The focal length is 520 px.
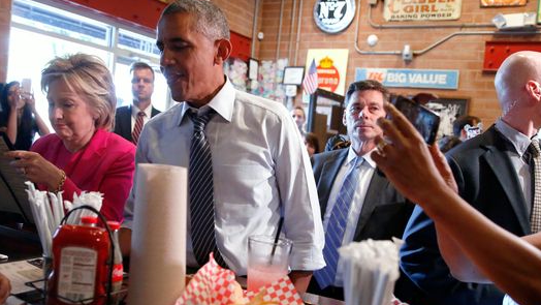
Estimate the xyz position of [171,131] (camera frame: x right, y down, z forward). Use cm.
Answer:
(-39, -8, 203)

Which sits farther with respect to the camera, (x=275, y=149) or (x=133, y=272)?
(x=275, y=149)

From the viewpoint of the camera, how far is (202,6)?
1.91 metres

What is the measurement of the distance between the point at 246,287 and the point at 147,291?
0.46 meters

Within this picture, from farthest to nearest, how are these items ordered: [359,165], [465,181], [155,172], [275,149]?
[359,165] → [465,181] → [275,149] → [155,172]

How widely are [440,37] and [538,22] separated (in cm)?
113

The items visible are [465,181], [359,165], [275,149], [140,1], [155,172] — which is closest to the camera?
[155,172]

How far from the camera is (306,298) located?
153 cm

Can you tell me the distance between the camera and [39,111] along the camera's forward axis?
5.20 meters

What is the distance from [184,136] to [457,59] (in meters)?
5.54

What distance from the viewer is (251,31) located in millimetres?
7889

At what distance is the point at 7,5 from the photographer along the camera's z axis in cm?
455

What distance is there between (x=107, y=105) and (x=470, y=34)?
551 cm

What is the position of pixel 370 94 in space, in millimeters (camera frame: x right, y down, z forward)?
(562, -326, 2931)

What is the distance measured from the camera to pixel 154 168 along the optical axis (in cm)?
107

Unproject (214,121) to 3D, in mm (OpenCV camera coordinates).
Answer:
(-215, -118, 1971)

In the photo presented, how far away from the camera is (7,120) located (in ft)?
14.5

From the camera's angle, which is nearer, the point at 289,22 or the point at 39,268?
the point at 39,268

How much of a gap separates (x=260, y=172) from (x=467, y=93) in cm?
539

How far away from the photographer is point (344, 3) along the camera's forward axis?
7.39 m

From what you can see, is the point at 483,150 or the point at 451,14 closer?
the point at 483,150

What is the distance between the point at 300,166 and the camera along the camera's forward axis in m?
1.95

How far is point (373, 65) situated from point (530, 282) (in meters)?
6.40
